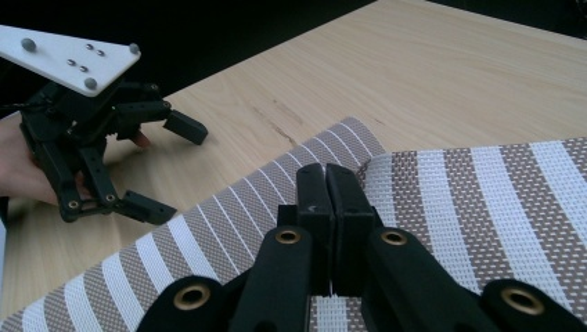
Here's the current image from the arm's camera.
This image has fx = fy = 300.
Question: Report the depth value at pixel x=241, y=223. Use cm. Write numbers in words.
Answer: Twenty centimetres

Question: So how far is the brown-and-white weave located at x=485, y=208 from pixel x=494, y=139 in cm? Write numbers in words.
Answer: Eight centimetres

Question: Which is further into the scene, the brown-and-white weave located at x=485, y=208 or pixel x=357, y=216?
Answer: The brown-and-white weave located at x=485, y=208

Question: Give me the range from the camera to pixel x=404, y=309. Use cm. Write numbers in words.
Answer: Five centimetres

